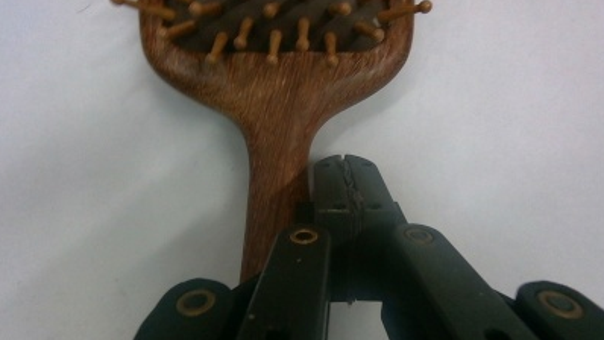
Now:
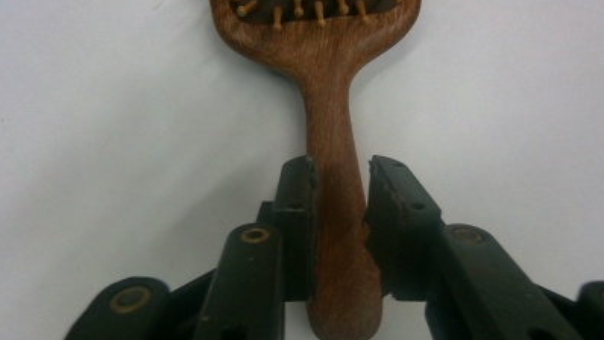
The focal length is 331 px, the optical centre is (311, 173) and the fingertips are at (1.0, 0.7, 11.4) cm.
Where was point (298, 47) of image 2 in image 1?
[245, 87]
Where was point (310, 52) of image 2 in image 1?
[261, 94]
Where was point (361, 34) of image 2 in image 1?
[330, 77]
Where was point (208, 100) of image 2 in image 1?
[131, 141]
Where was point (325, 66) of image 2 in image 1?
[279, 114]
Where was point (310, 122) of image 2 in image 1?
[253, 186]
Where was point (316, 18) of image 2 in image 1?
[267, 53]
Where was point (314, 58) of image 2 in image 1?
[266, 102]
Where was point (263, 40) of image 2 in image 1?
[201, 72]
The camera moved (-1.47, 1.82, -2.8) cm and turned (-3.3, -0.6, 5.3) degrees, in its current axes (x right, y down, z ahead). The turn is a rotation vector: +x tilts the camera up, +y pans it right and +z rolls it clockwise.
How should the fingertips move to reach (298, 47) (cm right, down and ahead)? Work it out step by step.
Same point in image 1: (245, 87)
Lens distortion: small
Without the rotation = (245, 87) rotated by (3.3, 0.6, -5.3) degrees = (239, 73)
Parallax in x = 239 - 298 = -59 px
Pixels from centre = 239 - 311 = -72 px
Depth = (focal length * move right - pixels from centre * move ahead) / parallax = (331 * (-1.47) - (-72) * (-2.8)) / (-59) = (-486.57 - 201.6) / (-59) = -688.17 / (-59) = 11.7 cm
Right of the camera = (x - centre x) * depth / focal length = (298 - 311) * 11.7 / 331 = -0.5 cm
Down from the camera = (y - centre y) * depth / focal length = (47 - 173) * 11.7 / 331 = -4.5 cm
From the fingertips = (right, down, depth) - fingertips = (-0.5, -4.5, 11.7) - (1.0, 0.7, 11.4) = (-1.5, -5.2, 0.3) cm
Would the fingertips close on that exact spot? no
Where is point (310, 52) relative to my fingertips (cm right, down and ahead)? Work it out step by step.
Same point in image 1: (261, 94)
Lens distortion: small
Without the rotation = (261, 94) rotated by (3.3, 0.6, -5.3) degrees = (256, 79)
Parallax in x = 256 - 310 = -54 px
Pixels from centre = 256 - 311 = -55 px
Depth = (focal length * move right - pixels from centre * move ahead) / parallax = (331 * (-1.47) - (-55) * (-2.8)) / (-54) = (-486.57 - 154) / (-54) = -640.57 / (-54) = 11.9 cm
Right of the camera = (x - centre x) * depth / focal length = (310 - 311) * 11.9 / 331 = 0.0 cm
Down from the camera = (y - centre y) * depth / focal length = (52 - 173) * 11.9 / 331 = -4.4 cm
From the fingertips = (right, down, depth) - fingertips = (0.0, -4.4, 11.9) - (1.0, 0.7, 11.4) = (-1.0, -5.1, 0.5) cm
Would the fingertips close on that exact spot? no
